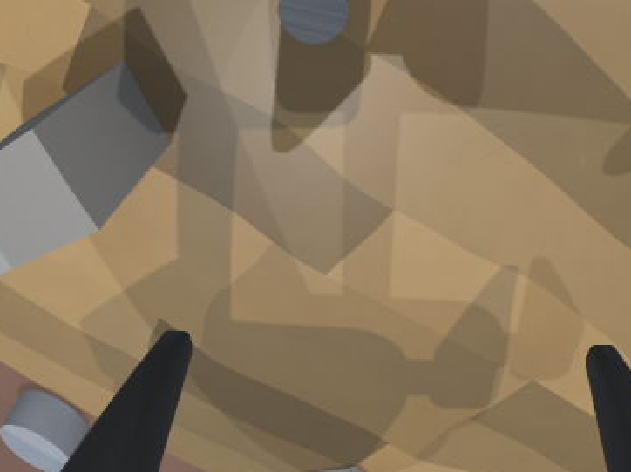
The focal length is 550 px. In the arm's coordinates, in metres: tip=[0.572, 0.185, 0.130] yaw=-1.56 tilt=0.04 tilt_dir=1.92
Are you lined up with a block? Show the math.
Block: at (56, 173)
Where the gripper would land: (401, 203)
Gap right in the picture ≈ -0.086 m
Gap up in the picture ≈ 0.038 m
Picture right, in the arm's axes = (cos(yaw), sin(yaw)) = (cos(-1.56), sin(-1.56)) = (0.011, -1.000)
Picture up, in the arm's axes = (-sin(yaw), cos(yaw)) = (1.000, 0.011)
Move = gap right · picture right + gap up · picture up = -0.086 · (0.011, -1.000) + 0.038 · (1.000, 0.011) = (0.037, 0.086) m
New position = tip + move = (0.572, 0.185) + (0.037, 0.086) = (0.609, 0.271) m
Distance to move = √(0.037² + 0.086²) = 0.094 m
Lined up (within 0.02 m)? 0.094 ≥ 0.02, so no
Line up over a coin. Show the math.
Coin: at (314, 9)
Where the gripper would land: (401, 203)
Gap right in the picture ≈ -0.026 m
Gap up in the picture ≈ 0.064 m
Picture right, in the arm's axes = (cos(yaw), sin(yaw)) = (cos(-1.56), sin(-1.56)) = (0.011, -1.000)
Picture up, in the arm's axes = (-sin(yaw), cos(yaw)) = (1.000, 0.011)
Move = gap right · picture right + gap up · picture up = -0.026 · (0.011, -1.000) + 0.064 · (1.000, 0.011) = (0.064, 0.027) m
New position = tip + move = (0.572, 0.185) + (0.064, 0.027) = (0.636, 0.212) m
Distance to move = √(0.064² + 0.027²) = 0.069 m
Lined up before moving (within 0.02 m)? 0.069 ≥ 0.02, so no
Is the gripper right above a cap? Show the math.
Cap: at (42, 431)
Where the gripper would land: (401, 203)
Gap right in the picture ≈ -0.193 m
Gap up in the picture ≈ -0.140 m
Picture right, in the arm's axes = (cos(yaw), sin(yaw)) = (cos(-1.56), sin(-1.56)) = (0.011, -1.000)
Picture up, in the arm's axes = (-sin(yaw), cos(yaw)) = (1.000, 0.011)
Move = gap right · picture right + gap up · picture up = -0.193 · (0.011, -1.000) + (-0.140) · (1.000, 0.011) = (-0.142, 0.191) m
New position = tip + move = (0.572, 0.185) + (-0.142, 0.191) = (0.430, 0.376) m
Distance to move = √((-0.142)² + 0.191²) = 0.238 m
Lined up (within 0.02 m)? 0.238 ≥ 0.02, so no
